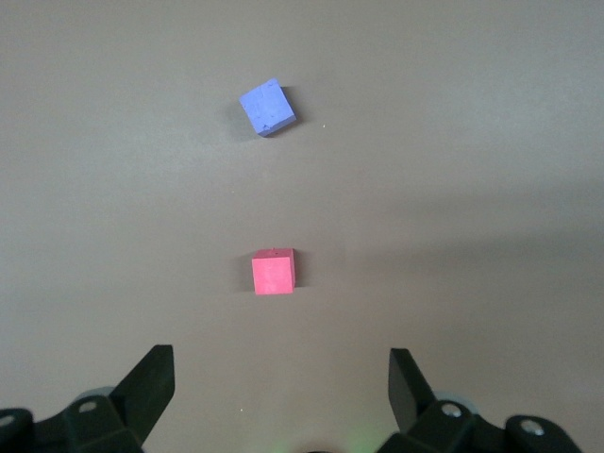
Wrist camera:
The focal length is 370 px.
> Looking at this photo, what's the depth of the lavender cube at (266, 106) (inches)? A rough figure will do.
approx. 21 in
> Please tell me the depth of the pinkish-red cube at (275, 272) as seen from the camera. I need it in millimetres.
approx. 572 mm
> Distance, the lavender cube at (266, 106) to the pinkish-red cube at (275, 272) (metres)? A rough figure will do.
approx. 0.25 m
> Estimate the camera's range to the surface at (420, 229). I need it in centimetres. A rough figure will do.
approx. 61 cm
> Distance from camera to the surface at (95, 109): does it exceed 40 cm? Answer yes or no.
yes
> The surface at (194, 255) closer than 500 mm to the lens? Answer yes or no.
no
